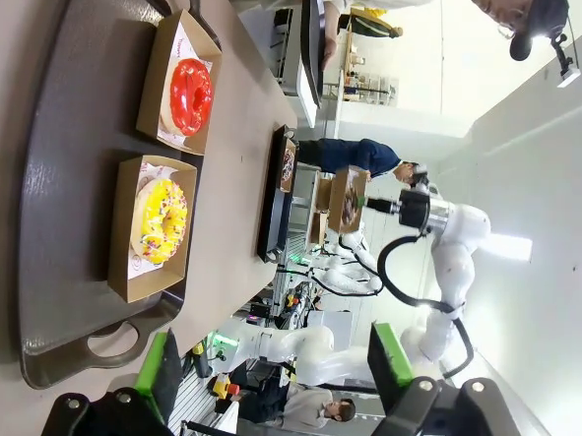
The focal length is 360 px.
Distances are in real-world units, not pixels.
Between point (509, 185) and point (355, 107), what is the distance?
2.437m

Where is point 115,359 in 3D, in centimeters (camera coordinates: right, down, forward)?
(-17.8, 14.5, 31.5)

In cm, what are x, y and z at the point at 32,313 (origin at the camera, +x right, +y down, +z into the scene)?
(-20.9, 7.8, 22.8)

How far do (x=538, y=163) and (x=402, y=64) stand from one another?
2853 millimetres

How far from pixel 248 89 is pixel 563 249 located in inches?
100.92

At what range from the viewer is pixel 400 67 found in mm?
4780

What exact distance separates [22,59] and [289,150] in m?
0.869

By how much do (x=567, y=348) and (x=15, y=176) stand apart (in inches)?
108.32

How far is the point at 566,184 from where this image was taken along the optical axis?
213.3 centimetres

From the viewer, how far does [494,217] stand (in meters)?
3.415

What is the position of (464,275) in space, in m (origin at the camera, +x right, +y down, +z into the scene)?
(0.412, 0.135, 0.775)

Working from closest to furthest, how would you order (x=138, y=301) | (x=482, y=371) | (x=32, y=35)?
1. (x=32, y=35)
2. (x=138, y=301)
3. (x=482, y=371)

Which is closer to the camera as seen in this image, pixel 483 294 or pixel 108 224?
pixel 108 224

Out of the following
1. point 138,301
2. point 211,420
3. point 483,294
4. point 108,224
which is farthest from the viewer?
point 483,294

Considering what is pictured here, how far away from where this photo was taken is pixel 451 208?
78.2 cm

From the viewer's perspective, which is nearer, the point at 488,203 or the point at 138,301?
the point at 138,301

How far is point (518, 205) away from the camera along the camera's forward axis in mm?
2920

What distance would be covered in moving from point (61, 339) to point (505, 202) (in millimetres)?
3795

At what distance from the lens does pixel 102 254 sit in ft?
1.053

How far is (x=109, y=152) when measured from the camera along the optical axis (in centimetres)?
31.1

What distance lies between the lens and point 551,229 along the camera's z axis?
7.524ft

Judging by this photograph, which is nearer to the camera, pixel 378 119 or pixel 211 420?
pixel 211 420

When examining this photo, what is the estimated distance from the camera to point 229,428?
1.272 meters
